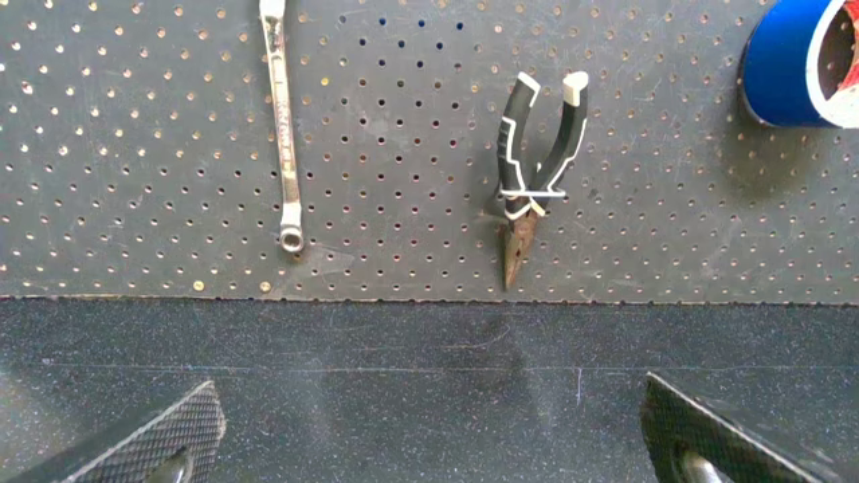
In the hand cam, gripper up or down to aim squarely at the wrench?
Up.

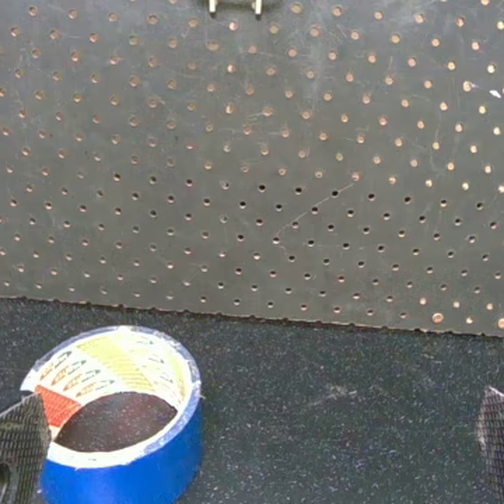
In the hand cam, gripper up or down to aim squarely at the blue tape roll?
Down.

